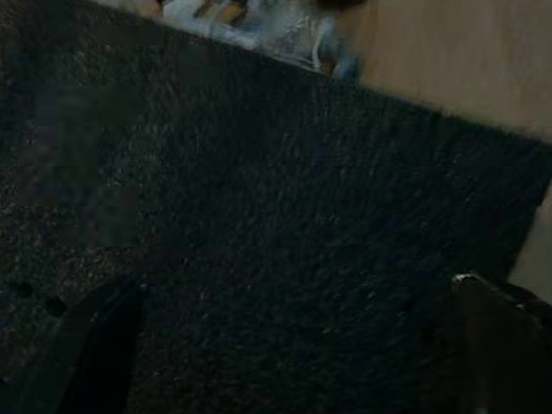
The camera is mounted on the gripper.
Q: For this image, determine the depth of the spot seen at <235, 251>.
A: That's 141 mm.
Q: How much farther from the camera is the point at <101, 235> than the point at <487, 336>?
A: I'd say 58 mm.
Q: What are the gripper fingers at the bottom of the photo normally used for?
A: Grasping and holding objects
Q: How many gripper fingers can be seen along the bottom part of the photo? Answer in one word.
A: Two
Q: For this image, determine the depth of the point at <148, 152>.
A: Roughly 159 mm.
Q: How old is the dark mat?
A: The photo can't show how old the mat is.
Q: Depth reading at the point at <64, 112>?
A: The camera is 172 mm from the point at <64, 112>.
